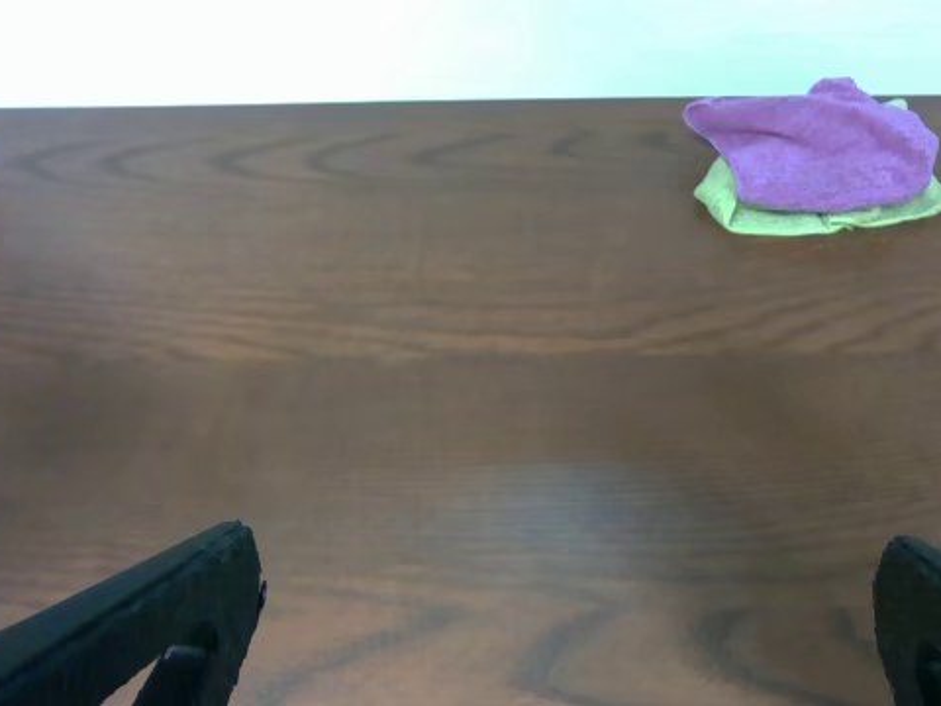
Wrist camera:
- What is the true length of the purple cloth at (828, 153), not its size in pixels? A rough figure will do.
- Approximately 17 cm.
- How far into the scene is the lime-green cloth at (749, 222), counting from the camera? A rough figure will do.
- Approximately 54 cm.
